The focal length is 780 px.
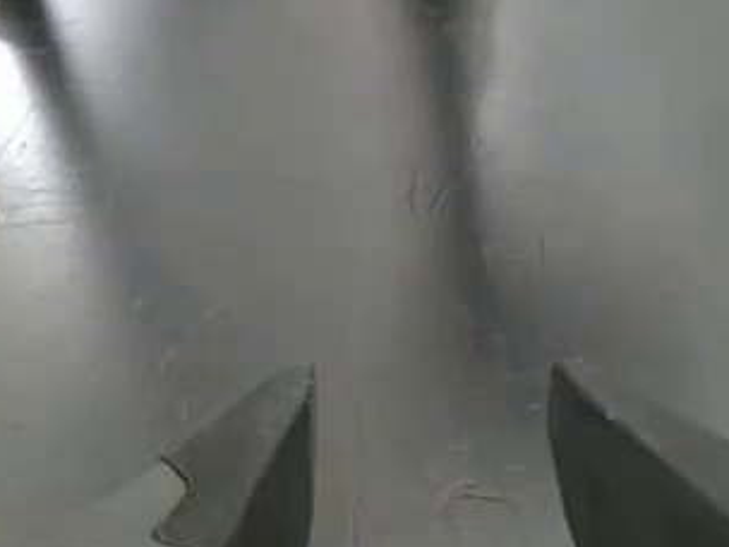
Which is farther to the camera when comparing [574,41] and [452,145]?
[574,41]

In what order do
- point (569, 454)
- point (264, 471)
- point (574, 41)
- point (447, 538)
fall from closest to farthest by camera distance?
point (264, 471), point (569, 454), point (447, 538), point (574, 41)

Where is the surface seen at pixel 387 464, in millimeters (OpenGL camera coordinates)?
(6, -52, -212)

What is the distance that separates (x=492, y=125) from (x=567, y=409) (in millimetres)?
242

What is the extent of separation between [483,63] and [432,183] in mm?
92

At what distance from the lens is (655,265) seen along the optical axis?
24.8 centimetres

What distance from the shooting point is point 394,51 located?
38.8cm

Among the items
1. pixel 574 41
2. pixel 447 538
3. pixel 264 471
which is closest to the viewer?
pixel 264 471

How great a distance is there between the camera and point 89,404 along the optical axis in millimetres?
247

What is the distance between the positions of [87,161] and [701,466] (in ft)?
1.109

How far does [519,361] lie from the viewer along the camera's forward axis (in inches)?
9.06

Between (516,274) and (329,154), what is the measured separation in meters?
0.109

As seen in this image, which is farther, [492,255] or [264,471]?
[492,255]

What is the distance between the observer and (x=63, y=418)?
9.64 inches

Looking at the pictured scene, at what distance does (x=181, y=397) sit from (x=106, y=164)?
15.7cm

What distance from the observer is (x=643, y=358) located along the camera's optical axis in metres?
0.223

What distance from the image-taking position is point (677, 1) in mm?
375

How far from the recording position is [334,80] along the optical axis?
37.6 cm

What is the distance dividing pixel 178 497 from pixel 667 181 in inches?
9.90

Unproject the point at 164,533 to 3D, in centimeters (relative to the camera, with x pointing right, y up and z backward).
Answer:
(-1.5, -2.0, -6.0)

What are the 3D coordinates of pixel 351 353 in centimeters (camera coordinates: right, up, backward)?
(-0.4, -2.5, -24.3)

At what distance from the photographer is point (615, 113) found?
1.030ft

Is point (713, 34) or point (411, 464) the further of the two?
point (713, 34)
